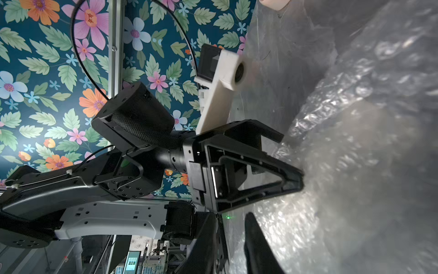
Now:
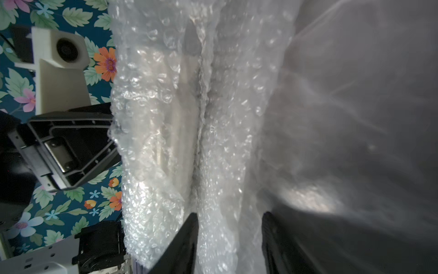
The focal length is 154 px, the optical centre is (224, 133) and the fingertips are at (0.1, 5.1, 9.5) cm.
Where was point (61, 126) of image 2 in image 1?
[230, 157]
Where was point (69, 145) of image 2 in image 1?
[226, 172]
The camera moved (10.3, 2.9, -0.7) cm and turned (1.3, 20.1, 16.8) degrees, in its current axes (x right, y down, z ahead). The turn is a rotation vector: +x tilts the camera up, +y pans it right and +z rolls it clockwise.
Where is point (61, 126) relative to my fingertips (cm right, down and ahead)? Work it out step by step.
Same point in image 1: (230, 157)
Lens distortion: small
Without the rotation = (230, 157) rotated by (-1.3, -20.1, -16.8) degrees = (183, 167)
Disparity in x = 183 - 61 = 122 px
Pixels from centre = 183 - 224 = -41 px
Depth = (focal length × move right - pixels from centre × move ahead) / disparity = (154 × 10.3 - (-41) × (-0.7)) / 122 = (1586.2 - 28.7) / 122 = 1557.5 / 122 = 12.8 cm
Right of the camera ≈ -13.7 cm
Down from the camera ≈ -0.5 cm
Offset = (right, down, depth) - fingertips = (-13.7, -0.5, 12.8) - (0.1, 5.1, 9.5) = (-13.8, -5.6, 3.3) cm
Would the fingertips close on that exact spot? no
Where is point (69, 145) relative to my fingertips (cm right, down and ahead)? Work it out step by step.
Same point in image 1: (226, 172)
Lens distortion: small
Without the rotation = (226, 172) rotated by (-1.3, -20.1, -16.8) degrees = (183, 183)
Disparity in x = 183 - 69 = 114 px
Pixels from centre = 183 - 224 = -41 px
Depth = (focal length × move right - pixels from centre × move ahead) / disparity = (154 × 10.3 - (-41) × (-0.7)) / 114 = (1586.2 - 28.7) / 114 = 1557.5 / 114 = 13.7 cm
Right of the camera = (x - centre x) × depth / focal length = (69 - 224) × 13.7 / 154 = -13.8 cm
Down from the camera = (y - centre y) × depth / focal length = (145 - 133) × 13.7 / 154 = 1.1 cm
Offset = (right, down, depth) - fingertips = (-13.8, 1.1, 13.7) - (0.1, 5.1, 9.5) = (-13.9, -4.0, 4.2) cm
Would the fingertips close on that exact spot? no
